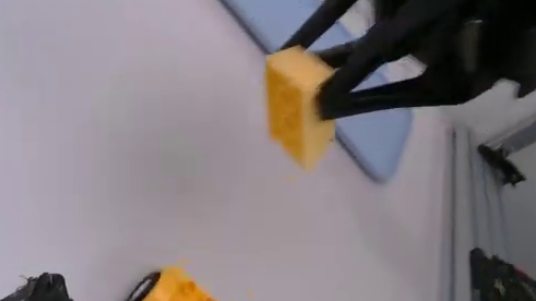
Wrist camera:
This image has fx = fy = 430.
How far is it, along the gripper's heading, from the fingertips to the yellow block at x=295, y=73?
I'd say 4.5 in.

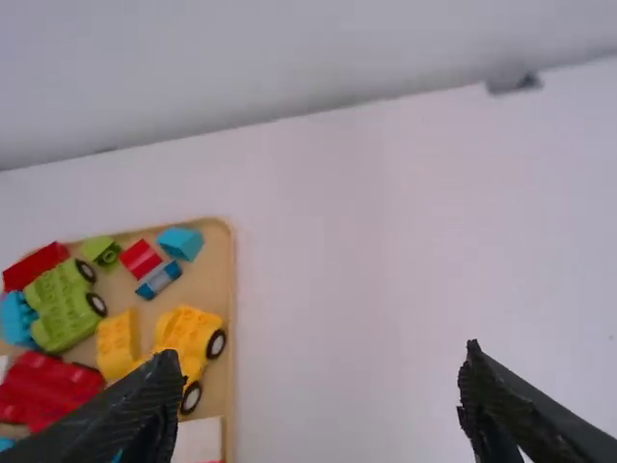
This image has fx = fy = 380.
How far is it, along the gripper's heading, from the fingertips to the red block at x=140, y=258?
I'd say 10.6 in.

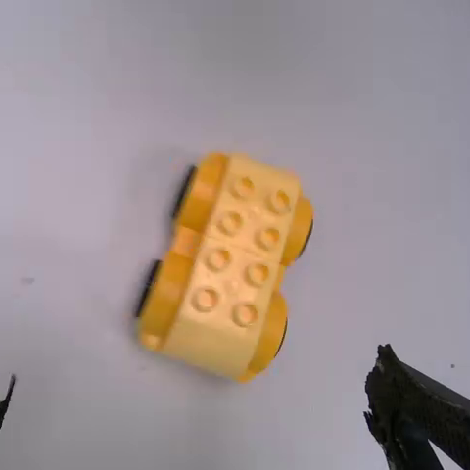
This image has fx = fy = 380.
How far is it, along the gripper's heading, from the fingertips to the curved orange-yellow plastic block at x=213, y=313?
I'd say 1.6 in.

